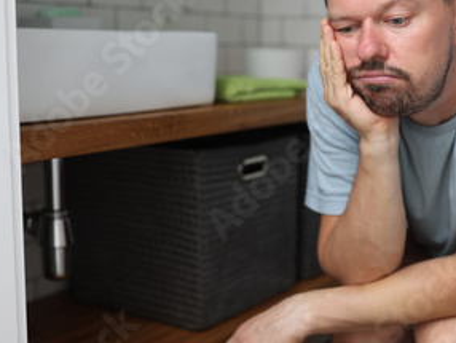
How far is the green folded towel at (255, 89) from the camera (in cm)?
167.5
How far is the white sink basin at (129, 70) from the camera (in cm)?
127.2
